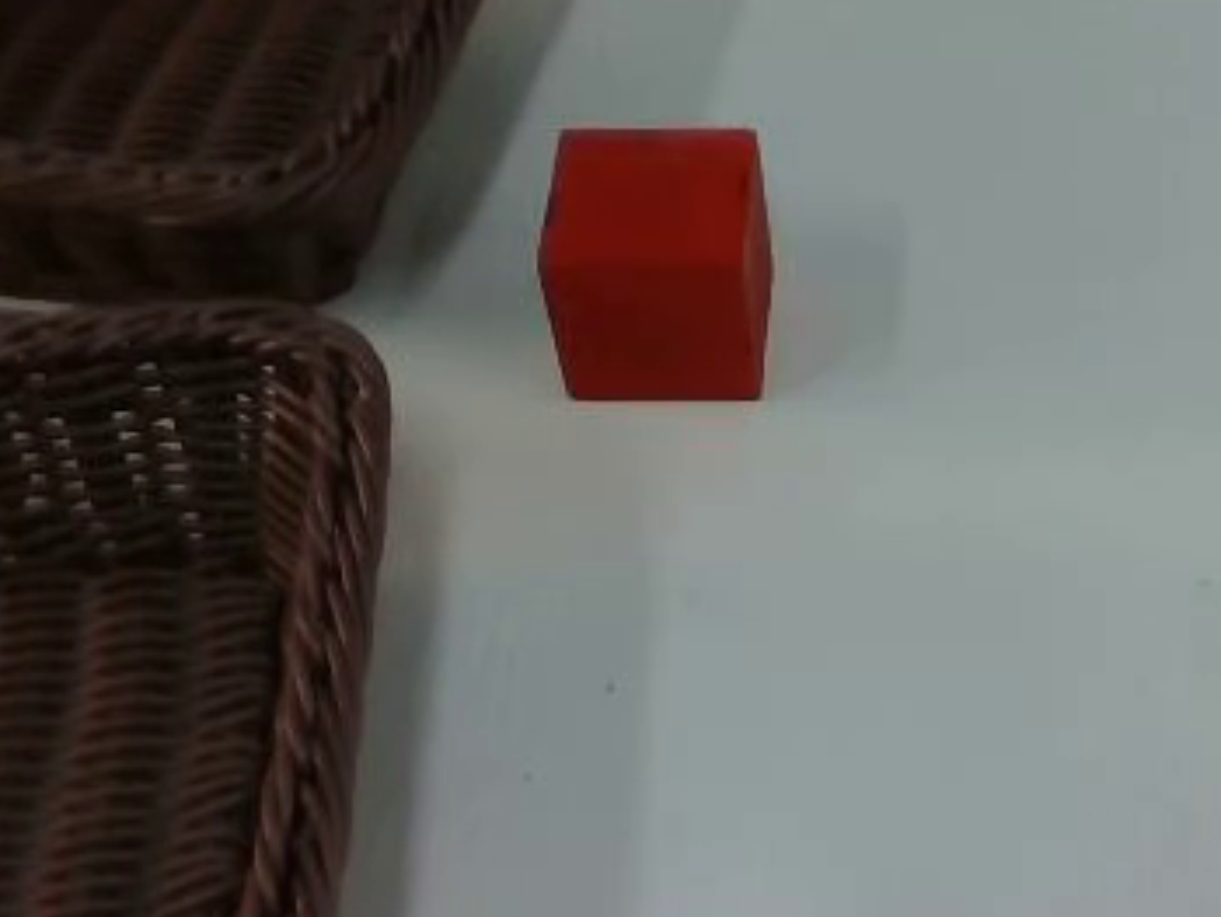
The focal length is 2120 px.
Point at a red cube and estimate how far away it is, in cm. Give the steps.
Pixel: (657, 221)
Edge pixels: (657, 130), (657, 399)
Apparent span = 399 - 130 = 269 px
True span: about 6.6 cm
Depth = focal length * true span / apparent span = 2120 * 6.6 / 269 = 52.0 cm
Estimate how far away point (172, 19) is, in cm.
61.9
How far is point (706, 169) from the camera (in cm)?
51.3
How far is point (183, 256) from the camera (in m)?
0.52
